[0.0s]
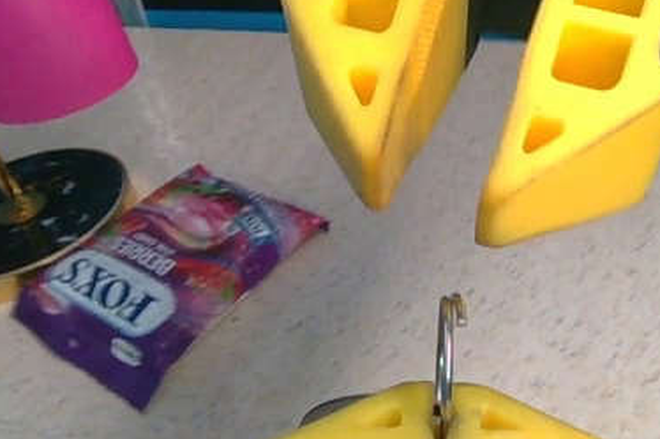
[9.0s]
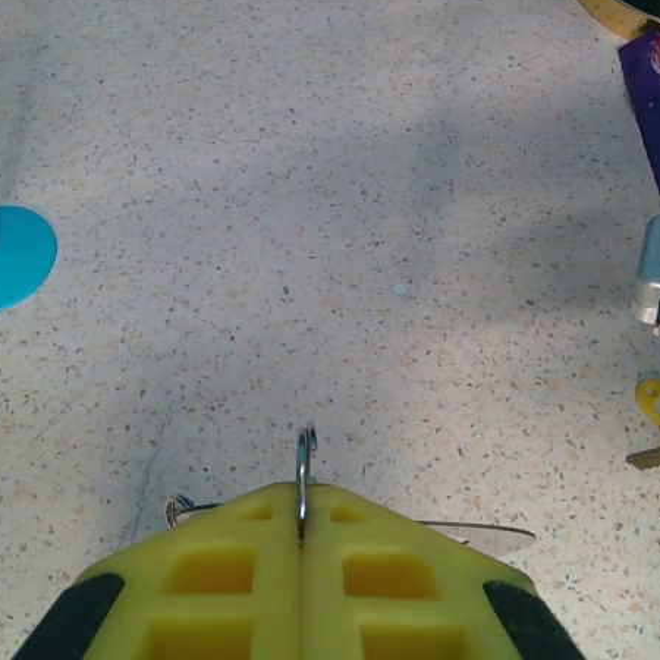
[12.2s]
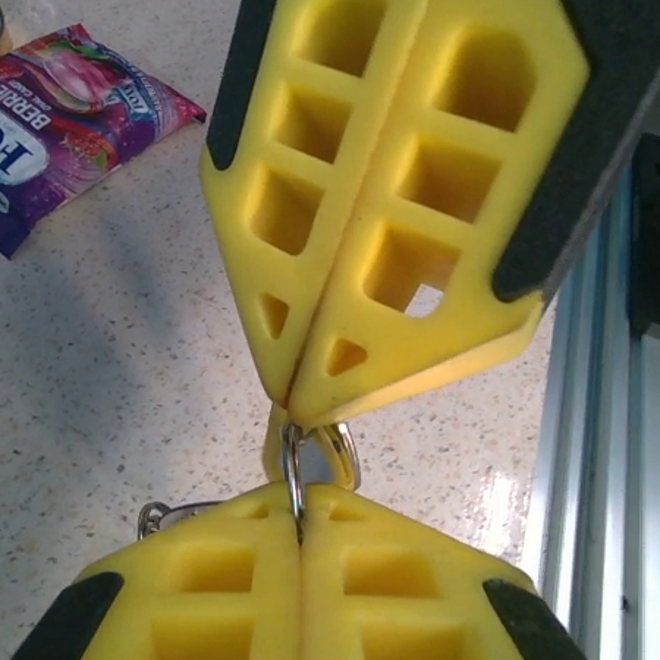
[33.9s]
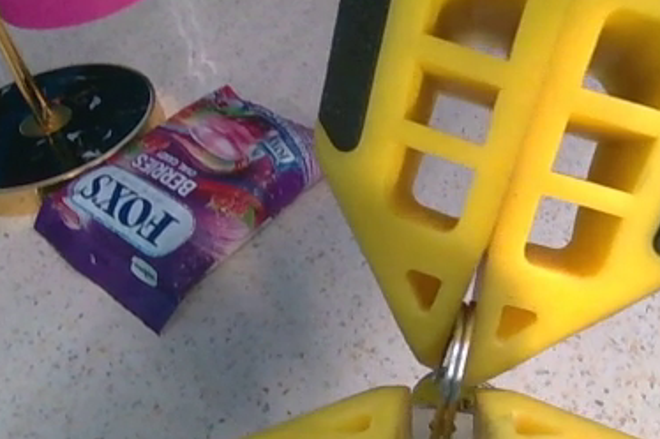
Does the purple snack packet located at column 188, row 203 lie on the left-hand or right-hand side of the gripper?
Left.

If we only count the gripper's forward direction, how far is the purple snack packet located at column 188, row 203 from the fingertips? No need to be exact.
~11 inches.

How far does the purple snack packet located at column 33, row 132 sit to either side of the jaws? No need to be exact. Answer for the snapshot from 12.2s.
Left: 6 inches.

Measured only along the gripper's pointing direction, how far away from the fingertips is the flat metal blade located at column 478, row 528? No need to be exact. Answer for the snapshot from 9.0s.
~5 inches.

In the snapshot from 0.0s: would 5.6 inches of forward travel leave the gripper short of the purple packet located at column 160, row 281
Yes.

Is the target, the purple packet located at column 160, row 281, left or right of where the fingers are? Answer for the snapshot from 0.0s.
Left.

